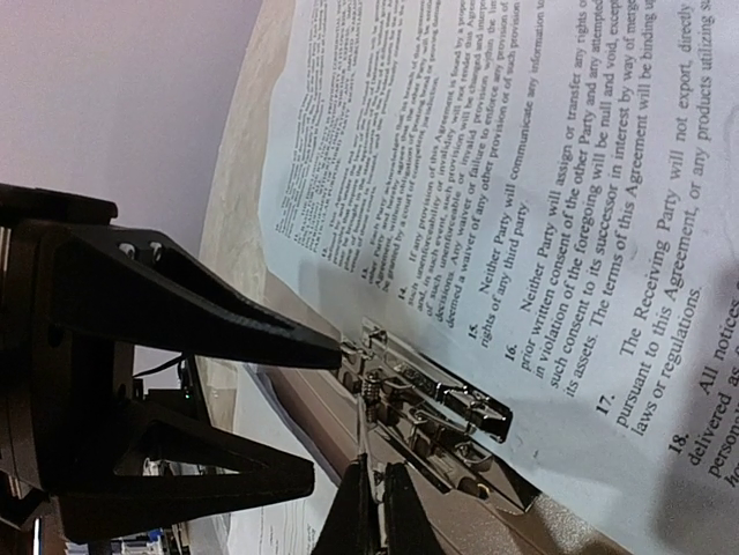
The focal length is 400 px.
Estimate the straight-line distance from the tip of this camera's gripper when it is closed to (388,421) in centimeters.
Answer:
3.2

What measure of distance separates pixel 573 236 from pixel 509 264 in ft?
0.064

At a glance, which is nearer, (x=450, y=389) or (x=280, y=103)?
(x=450, y=389)

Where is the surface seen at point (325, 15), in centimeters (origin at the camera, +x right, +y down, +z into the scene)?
(-3.0, -17.1, 21.9)

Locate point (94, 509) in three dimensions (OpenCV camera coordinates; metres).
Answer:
(-0.072, 0.060, 0.072)

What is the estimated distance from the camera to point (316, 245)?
19.1cm

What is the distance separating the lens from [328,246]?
0.180 meters

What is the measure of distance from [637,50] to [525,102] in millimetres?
35

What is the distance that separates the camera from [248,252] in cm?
29.4

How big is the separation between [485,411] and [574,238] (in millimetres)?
50

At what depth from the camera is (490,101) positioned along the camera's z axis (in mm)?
105

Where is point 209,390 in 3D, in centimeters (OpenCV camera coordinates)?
(-17.6, 12.4, 39.4)

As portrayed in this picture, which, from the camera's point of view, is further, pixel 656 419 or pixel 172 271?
pixel 172 271

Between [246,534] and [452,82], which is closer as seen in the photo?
[452,82]

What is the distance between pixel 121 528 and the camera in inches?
3.01

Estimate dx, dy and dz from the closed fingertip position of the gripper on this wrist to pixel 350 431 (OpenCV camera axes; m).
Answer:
(-0.010, 0.011, 0.061)

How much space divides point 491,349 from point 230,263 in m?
0.292

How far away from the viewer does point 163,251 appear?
11.3cm

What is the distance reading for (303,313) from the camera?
19.9 centimetres

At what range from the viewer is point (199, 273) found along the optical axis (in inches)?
4.64

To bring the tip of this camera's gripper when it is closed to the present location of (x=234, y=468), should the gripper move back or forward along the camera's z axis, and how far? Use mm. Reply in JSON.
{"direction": "forward", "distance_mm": 23}

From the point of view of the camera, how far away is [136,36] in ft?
1.329

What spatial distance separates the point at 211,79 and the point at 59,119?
0.228 metres

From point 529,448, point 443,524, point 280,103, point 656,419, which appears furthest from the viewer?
point 280,103

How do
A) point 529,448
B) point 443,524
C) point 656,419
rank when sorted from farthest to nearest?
point 443,524
point 529,448
point 656,419

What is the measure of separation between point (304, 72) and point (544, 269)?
0.713ft

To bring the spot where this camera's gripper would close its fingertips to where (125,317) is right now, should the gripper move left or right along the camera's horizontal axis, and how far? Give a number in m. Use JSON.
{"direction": "left", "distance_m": 0.056}
